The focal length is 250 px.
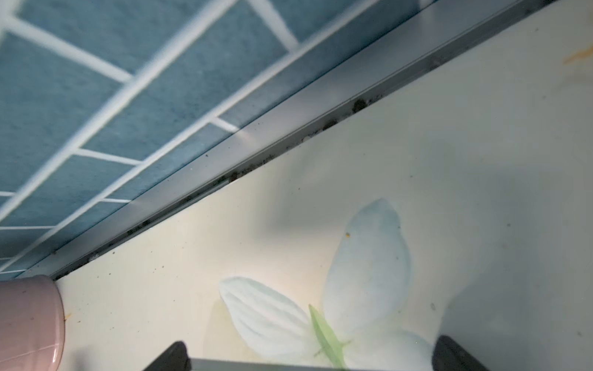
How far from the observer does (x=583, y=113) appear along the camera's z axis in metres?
0.083

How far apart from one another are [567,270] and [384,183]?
66 mm

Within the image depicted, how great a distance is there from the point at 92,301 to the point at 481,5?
0.304 metres

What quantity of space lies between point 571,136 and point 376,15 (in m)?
0.083

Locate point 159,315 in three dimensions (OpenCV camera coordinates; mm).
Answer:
(-93, 83, 168)

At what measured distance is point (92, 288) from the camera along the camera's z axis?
0.205 m

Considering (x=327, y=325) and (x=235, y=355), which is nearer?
(x=327, y=325)

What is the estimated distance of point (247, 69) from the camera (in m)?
0.123

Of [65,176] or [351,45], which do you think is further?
[65,176]

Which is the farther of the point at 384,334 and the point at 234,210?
the point at 234,210

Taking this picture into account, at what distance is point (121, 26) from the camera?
0.091m

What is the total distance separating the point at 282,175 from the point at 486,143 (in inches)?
3.59

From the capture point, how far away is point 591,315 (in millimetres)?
73

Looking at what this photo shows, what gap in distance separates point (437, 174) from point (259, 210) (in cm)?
9.0

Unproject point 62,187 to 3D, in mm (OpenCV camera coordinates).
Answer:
(-154, 2, 171)

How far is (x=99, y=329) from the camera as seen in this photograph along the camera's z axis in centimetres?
19.5

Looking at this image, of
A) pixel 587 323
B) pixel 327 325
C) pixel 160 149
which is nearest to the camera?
pixel 587 323

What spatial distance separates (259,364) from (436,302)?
92 mm

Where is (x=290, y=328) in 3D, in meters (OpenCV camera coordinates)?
(-0.003, 0.067, 0.120)

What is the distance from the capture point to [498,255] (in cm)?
8.7

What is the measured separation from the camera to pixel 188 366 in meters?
0.094

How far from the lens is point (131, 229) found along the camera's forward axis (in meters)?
0.202

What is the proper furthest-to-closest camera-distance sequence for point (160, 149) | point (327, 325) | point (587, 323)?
1. point (160, 149)
2. point (327, 325)
3. point (587, 323)
